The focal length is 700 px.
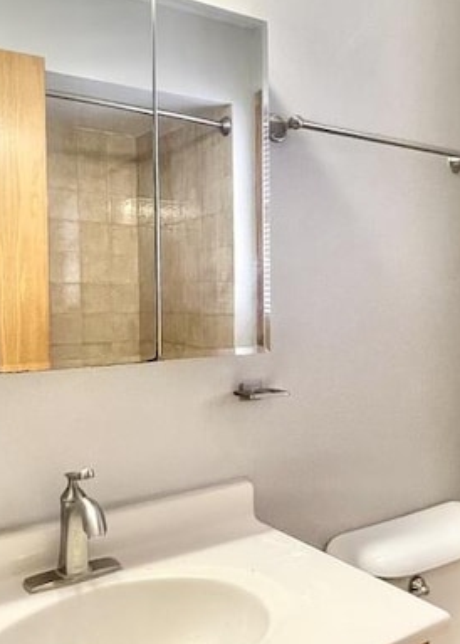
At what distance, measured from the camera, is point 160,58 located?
131cm

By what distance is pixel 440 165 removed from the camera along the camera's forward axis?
174cm

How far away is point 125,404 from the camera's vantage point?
127cm

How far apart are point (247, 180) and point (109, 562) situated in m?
0.75

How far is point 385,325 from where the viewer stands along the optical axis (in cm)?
162

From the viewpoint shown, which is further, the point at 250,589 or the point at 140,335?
the point at 140,335

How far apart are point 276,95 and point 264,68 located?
98 mm

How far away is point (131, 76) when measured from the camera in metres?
1.29

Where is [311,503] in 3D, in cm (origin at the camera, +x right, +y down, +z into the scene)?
(18, 40, 149)

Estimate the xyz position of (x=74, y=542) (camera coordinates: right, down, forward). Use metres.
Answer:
(-0.24, 0.35, 1.11)

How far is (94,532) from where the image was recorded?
3.58 ft

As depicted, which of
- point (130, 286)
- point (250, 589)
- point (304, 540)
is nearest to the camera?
point (250, 589)

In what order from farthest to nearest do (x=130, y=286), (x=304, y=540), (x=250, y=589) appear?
(x=304, y=540) → (x=130, y=286) → (x=250, y=589)

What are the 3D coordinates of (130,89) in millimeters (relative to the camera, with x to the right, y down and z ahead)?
(-164, -392, 1282)

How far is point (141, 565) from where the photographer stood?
117cm

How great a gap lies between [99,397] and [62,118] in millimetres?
465

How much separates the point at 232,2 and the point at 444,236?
74 centimetres

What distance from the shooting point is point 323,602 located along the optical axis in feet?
3.25

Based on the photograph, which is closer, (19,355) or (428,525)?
(19,355)

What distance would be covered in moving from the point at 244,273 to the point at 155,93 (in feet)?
1.16

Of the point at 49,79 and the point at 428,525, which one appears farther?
the point at 428,525

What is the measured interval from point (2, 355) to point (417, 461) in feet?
3.35

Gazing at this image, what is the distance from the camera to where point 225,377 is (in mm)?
1380
